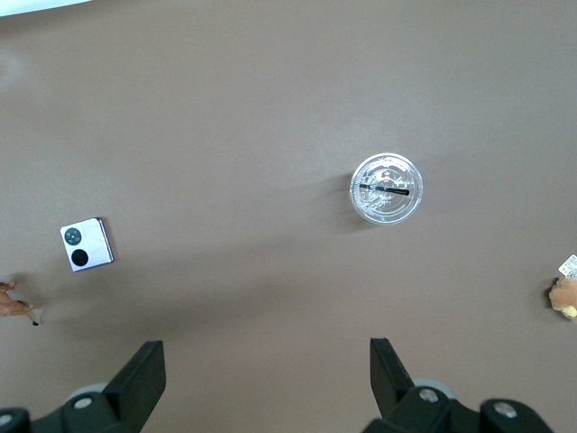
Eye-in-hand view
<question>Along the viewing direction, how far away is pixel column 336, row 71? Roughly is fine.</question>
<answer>59 cm</answer>
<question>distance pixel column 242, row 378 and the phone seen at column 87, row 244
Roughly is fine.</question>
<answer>38 cm</answer>
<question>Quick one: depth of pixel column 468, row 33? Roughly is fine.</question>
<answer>58 cm</answer>
